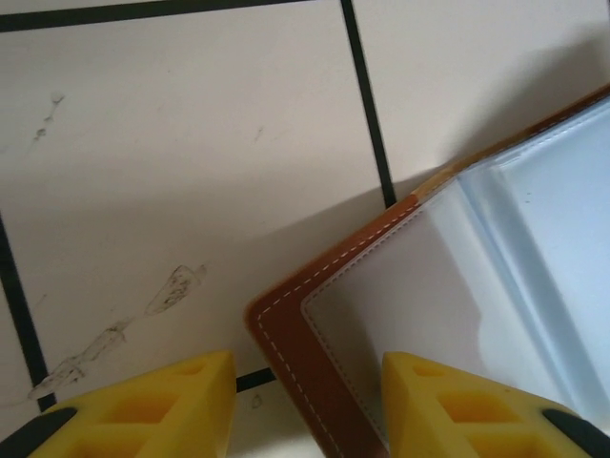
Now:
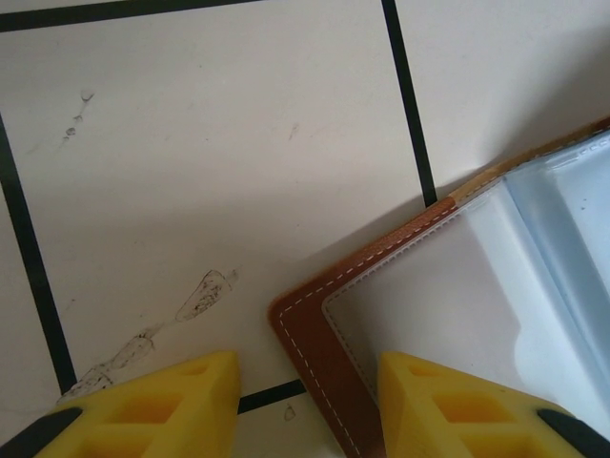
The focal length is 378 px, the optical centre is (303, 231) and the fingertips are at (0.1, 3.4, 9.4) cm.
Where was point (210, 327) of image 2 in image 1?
[179, 320]
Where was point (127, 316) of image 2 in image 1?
[98, 310]
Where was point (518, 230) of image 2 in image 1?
[474, 225]
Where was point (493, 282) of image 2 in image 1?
[456, 276]
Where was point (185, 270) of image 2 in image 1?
[154, 265]
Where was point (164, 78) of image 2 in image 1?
[133, 81]
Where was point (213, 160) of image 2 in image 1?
[182, 159]
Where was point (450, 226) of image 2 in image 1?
[415, 222]
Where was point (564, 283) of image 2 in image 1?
[518, 275]
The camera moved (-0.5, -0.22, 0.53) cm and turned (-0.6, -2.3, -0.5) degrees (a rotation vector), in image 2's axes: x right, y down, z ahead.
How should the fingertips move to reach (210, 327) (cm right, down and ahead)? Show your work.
In image 1: (179, 320)
Lens distortion: small
Corrected for the turn = (179, 320) rotated by (0.6, 2.3, 0.5) degrees = (195, 314)
Parallax in x = 195 - 210 = -15 px
Pixels from centre = 195 - 303 = -108 px
Depth = (focal length * move right - pixels from centre * move ahead) / parallax = (378 * (-0.5) - (-108) * 0.53) / (-15) = (-189 - (-57.24)) / (-15) = -131.76 / (-15) = 8.8 cm
Right of the camera = (x - centre x) * depth / focal length = (210 - 303) * 8.8 / 378 = -2.2 cm
Down from the camera = (y - centre y) * depth / focal length = (327 - 231) * 8.8 / 378 = 2.2 cm
From the fingertips = (right, down, depth) - fingertips = (-2.2, 2.2, 8.8) - (0.1, 3.4, 9.4) = (-2.3, -1.2, -0.6) cm
Would closing now pinch that exact spot? maybe
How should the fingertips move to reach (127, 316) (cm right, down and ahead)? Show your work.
In image 1: (98, 310)
Lens distortion: small
Corrected for the turn = (98, 310) rotated by (0.6, 2.3, 0.5) degrees = (117, 303)
Parallax in y = 303 - 316 = -13 px
Pixels from centre = 303 - 231 = 72 px
Depth = (focal length * move down - pixels from centre * move ahead) / parallax = (378 * (-0.22) - 72 * 0.53) / (-13) = (-83.16 - 38.16) / (-13) = -121.32 / (-13) = 9.3 cm
Right of the camera = (x - centre x) * depth / focal length = (127 - 303) * 9.3 / 378 = -4.3 cm
Down from the camera = (y - centre y) * depth / focal length = (316 - 231) * 9.3 / 378 = 2.1 cm
From the fingertips = (right, down, depth) - fingertips = (-4.3, 2.1, 9.3) - (0.1, 3.4, 9.4) = (-4.4, -1.3, -0.1) cm
Would closing now pinch that exact spot? maybe
